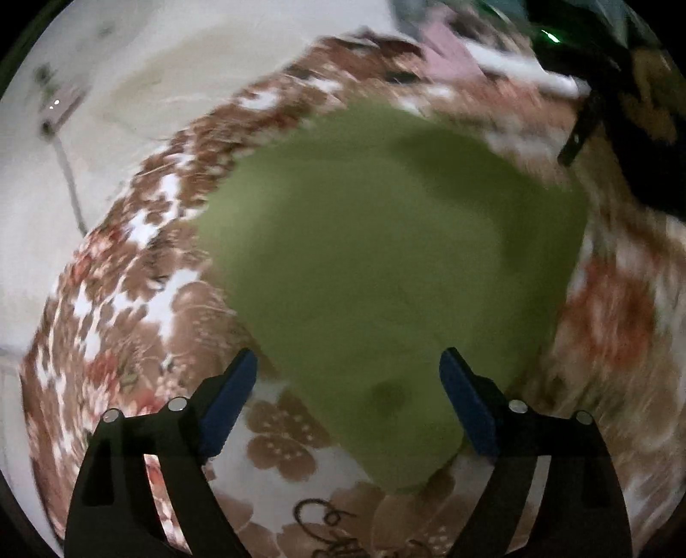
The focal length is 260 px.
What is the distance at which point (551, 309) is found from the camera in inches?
7.15

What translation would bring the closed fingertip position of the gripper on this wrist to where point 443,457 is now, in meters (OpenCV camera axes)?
(0.069, 0.090, 0.020)

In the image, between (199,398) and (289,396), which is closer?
(199,398)

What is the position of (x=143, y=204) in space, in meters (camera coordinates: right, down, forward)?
(-0.504, -0.195, 0.482)

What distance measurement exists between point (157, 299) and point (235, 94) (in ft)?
1.99

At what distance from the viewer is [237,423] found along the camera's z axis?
205 millimetres

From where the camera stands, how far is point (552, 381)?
0.15 meters

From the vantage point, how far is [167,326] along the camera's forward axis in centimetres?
29.7

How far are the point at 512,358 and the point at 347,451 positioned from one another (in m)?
0.15

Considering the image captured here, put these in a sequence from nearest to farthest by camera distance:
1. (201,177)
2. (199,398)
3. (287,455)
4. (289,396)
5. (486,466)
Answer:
(199,398) → (486,466) → (287,455) → (289,396) → (201,177)

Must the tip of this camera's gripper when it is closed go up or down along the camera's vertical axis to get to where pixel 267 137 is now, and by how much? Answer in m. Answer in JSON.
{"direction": "up", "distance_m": 0.364}

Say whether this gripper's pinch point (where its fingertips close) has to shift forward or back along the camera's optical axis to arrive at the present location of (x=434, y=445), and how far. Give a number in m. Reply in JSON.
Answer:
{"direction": "forward", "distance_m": 0.027}

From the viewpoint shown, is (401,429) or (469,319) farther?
(469,319)

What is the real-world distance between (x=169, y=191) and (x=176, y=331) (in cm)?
38.5

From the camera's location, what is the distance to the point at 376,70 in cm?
58.1

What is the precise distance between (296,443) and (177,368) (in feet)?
0.58

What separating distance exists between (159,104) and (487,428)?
875 millimetres

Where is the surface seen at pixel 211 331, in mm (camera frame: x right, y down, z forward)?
(-156, 54, 268)

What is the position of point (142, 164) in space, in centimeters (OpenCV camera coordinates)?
(-59.0, -34.1, 52.2)

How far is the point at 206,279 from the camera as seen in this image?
0.32 meters

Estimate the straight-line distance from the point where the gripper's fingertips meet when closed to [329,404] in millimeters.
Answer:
87

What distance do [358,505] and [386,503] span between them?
22mm

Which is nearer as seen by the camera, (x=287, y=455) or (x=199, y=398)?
(x=199, y=398)

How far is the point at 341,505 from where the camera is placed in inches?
5.87

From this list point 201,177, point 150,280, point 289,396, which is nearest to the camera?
point 289,396

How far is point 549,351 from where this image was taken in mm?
168

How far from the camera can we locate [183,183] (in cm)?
48.1
